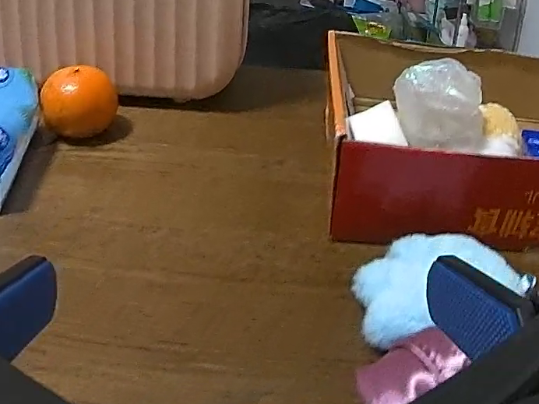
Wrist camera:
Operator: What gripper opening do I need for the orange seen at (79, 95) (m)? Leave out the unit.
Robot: 0.061
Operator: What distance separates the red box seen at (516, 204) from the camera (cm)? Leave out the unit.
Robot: 32.3
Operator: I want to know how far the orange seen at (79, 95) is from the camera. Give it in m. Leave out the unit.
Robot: 0.440
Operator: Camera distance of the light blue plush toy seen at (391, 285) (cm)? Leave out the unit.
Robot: 27.2
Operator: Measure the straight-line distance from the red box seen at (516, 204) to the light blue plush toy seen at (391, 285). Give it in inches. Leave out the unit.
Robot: 4.3
